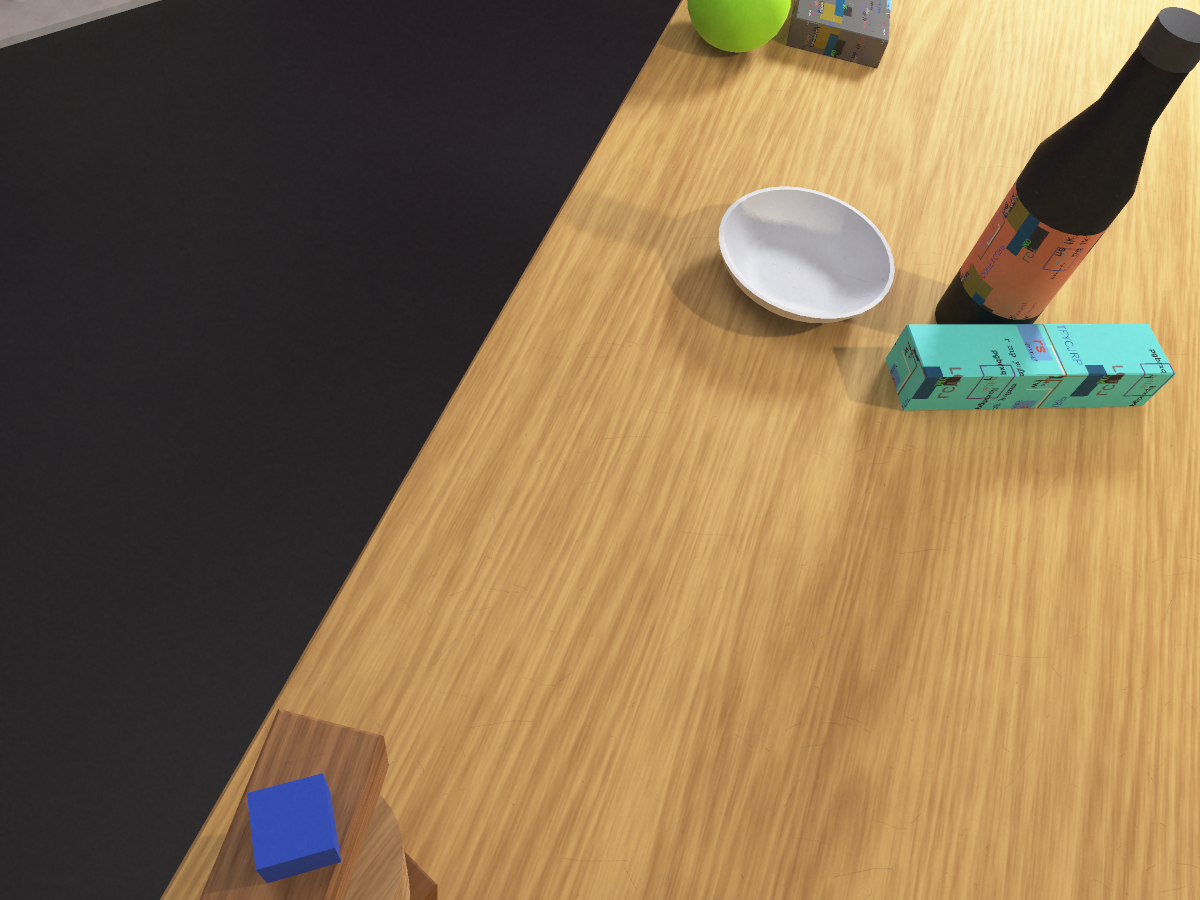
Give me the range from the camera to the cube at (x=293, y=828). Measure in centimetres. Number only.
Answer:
26.4
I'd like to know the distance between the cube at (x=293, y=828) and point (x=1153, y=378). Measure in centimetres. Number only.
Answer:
59.1
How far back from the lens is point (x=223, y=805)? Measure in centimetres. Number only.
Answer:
44.3
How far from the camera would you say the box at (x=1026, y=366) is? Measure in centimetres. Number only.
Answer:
61.0
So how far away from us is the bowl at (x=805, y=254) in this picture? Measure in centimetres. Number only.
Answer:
68.6
